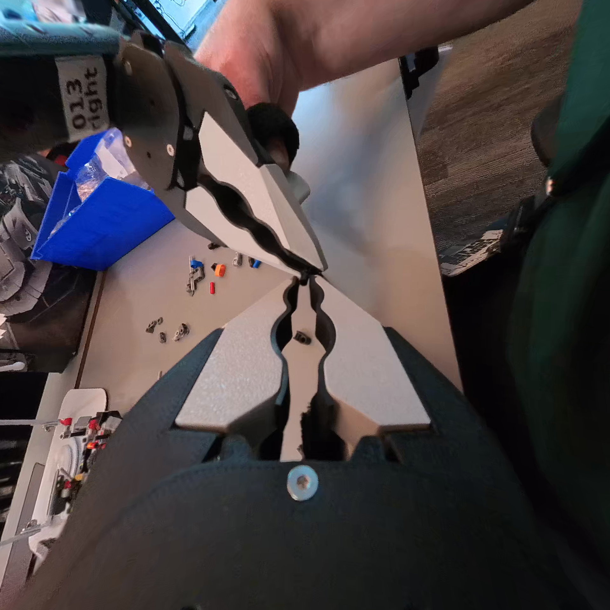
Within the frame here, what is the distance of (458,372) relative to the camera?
160 millimetres

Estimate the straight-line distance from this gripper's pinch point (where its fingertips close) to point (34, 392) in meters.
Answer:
1.206

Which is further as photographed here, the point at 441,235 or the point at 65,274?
the point at 441,235

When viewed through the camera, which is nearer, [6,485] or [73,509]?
[73,509]

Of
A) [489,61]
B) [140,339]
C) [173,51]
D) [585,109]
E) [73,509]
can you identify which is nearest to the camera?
[73,509]

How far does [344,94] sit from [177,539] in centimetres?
36.5

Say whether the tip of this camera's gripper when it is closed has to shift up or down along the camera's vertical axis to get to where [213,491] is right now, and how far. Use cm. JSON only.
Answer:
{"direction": "down", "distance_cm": 5.0}

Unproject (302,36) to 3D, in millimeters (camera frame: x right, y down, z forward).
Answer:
(-2, -197, 187)

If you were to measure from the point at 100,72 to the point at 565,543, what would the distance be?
34.0 cm

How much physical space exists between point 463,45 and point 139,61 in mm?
1537

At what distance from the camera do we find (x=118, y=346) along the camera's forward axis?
0.410 meters

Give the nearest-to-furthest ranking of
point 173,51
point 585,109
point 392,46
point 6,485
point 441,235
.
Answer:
point 585,109 < point 173,51 < point 392,46 < point 441,235 < point 6,485

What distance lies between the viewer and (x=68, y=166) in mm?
510

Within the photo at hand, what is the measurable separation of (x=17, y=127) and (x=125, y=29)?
2.684 metres

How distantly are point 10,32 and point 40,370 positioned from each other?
0.582 meters

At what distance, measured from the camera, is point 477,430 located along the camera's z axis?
0.062 metres

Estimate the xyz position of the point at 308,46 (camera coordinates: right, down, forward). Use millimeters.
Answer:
(2, -194, 192)

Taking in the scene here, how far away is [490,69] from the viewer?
3.210ft

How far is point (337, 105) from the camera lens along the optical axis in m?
0.282

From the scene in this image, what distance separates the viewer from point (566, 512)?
0.402ft

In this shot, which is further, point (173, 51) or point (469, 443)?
point (173, 51)

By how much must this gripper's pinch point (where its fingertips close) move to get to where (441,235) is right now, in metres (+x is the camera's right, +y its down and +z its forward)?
(0.484, -0.230, 0.753)

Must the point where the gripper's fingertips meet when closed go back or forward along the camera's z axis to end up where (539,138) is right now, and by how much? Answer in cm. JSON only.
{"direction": "forward", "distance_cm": 7.0}

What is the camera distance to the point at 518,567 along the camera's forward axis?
0.040 m

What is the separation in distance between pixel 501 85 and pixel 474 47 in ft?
0.867

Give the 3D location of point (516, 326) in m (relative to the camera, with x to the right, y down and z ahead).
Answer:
(0.119, 0.012, 0.144)

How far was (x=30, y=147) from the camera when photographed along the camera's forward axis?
122 millimetres
